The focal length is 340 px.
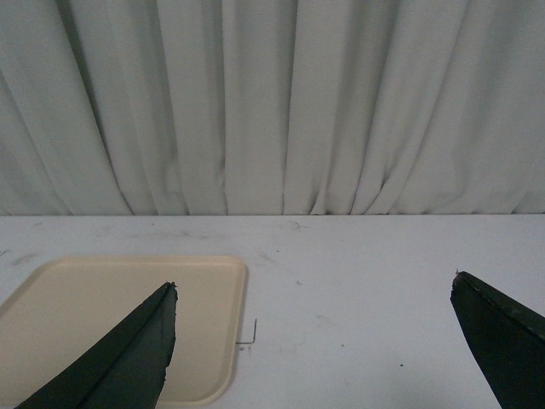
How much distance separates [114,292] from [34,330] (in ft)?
0.316

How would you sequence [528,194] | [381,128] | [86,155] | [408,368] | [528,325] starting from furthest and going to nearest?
[528,194] > [86,155] > [381,128] > [408,368] > [528,325]

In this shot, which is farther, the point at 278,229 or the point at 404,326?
the point at 278,229

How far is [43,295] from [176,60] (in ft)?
1.196

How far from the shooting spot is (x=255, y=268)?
50.5 cm

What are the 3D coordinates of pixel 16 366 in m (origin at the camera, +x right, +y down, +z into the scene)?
(-0.278, 0.172, 0.365)

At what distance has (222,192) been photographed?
0.590 m

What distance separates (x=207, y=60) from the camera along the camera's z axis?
0.452 meters

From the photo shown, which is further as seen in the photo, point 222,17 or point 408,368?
point 222,17

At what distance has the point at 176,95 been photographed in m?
0.474

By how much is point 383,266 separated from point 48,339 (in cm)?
45.0

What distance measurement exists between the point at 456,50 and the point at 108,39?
1.527 feet

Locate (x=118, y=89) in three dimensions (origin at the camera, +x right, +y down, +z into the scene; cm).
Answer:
(-22.3, -17.3, 48.8)

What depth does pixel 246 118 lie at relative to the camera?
500 millimetres

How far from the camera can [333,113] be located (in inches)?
19.00

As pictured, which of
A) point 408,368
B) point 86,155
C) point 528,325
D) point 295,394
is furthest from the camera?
point 86,155

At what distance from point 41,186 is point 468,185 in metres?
0.741

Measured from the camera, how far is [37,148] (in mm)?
535

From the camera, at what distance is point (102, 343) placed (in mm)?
72

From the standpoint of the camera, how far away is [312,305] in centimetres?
44.1

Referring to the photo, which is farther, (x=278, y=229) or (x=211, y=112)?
(x=278, y=229)

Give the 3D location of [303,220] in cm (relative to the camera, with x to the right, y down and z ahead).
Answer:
(5.6, 2.1, 62.1)

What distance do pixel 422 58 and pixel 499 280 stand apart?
0.328 metres
